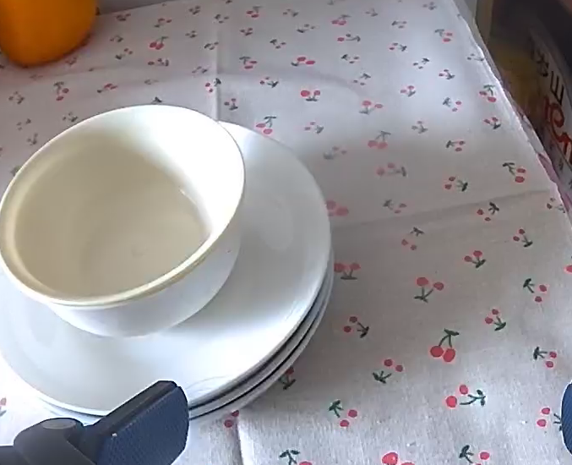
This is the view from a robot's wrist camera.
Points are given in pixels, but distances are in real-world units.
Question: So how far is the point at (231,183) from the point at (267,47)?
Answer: Best guess: 24.0 cm.

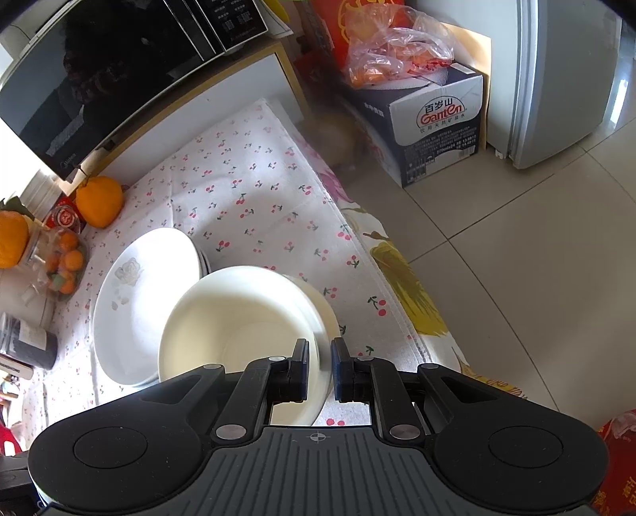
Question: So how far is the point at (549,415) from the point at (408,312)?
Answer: Best guess: 17.5 cm.

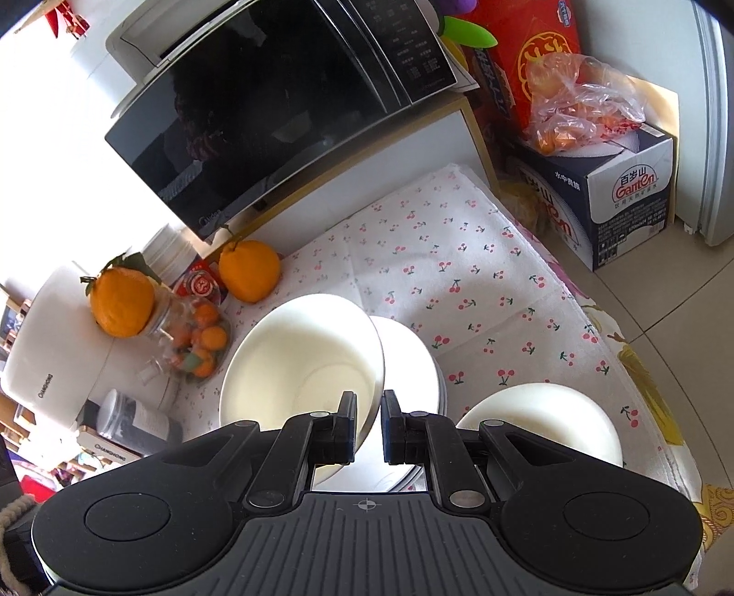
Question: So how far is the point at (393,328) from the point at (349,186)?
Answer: Best guess: 31.5 cm.

